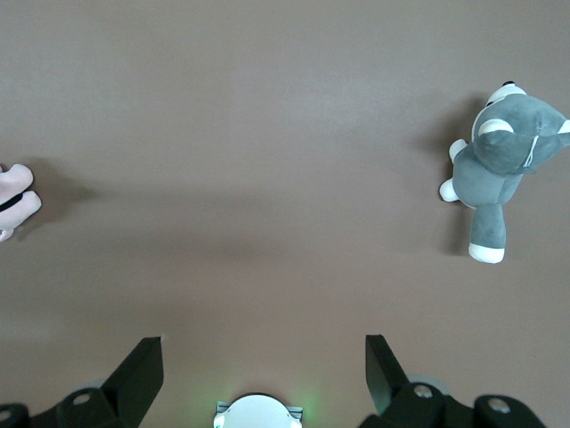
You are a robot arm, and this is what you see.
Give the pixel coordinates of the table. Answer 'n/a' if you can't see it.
(265, 353)

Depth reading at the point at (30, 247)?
Depth: 66.9 cm.

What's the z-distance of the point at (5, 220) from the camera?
It's roughly 59.5 cm from the lens.

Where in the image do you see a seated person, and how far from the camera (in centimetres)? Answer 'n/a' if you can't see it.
n/a

